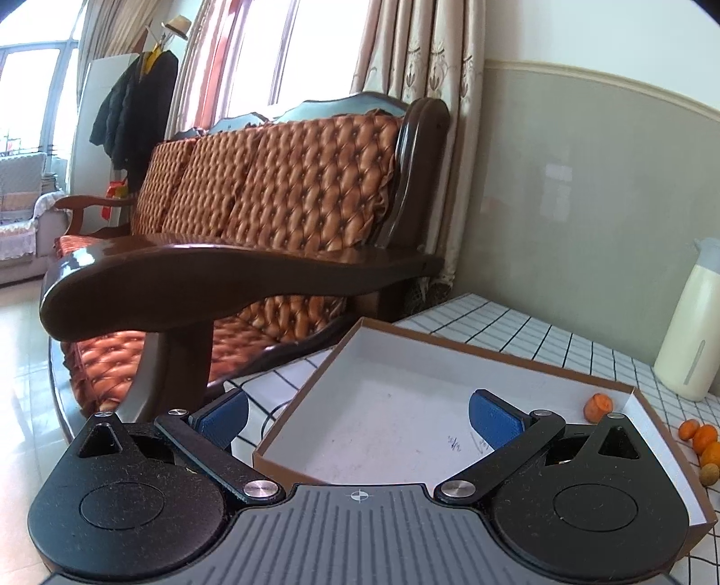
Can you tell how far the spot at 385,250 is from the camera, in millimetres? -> 585 millimetres.
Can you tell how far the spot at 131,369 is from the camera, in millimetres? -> 395 millimetres.
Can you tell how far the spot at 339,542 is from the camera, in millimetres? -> 47 millimetres.
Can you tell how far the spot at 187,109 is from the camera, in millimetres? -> 1331 millimetres.
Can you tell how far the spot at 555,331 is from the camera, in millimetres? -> 555 millimetres.
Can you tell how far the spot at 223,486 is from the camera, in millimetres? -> 60 millimetres.
